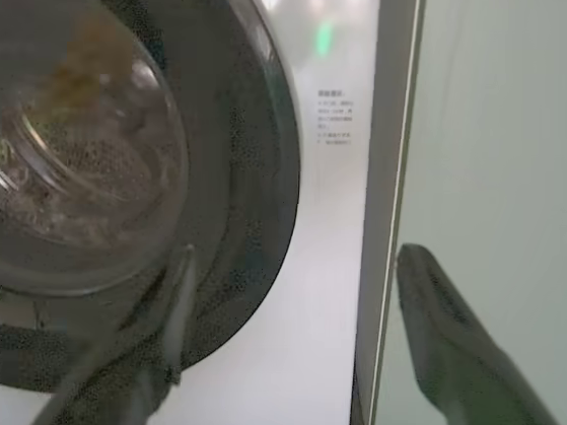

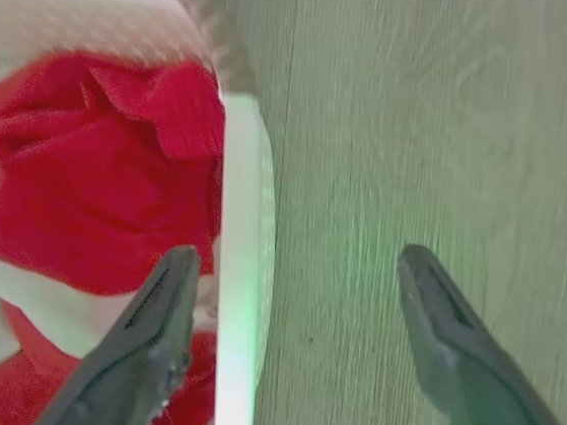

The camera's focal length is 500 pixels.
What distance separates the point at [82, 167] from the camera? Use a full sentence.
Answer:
Seen from the camera, the point at [82, 167] lies at a depth of 9 in.
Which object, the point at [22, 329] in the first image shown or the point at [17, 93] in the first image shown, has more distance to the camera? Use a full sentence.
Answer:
Of the point at [22, 329] in the first image shown and the point at [17, 93] in the first image shown, the more remote from the camera is the point at [22, 329] in the first image shown.
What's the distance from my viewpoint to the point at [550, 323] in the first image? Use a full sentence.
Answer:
From where the picture was taken, the point at [550, 323] in the first image is about 21 in away.
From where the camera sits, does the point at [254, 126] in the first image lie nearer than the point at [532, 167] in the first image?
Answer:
Yes
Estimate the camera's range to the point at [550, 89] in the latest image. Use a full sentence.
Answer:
The estimated depth of the point at [550, 89] in the latest image from the camera is 11 in.
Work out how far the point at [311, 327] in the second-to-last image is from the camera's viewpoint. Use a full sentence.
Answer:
Seen from the camera, the point at [311, 327] in the second-to-last image lies at a depth of 21 in.
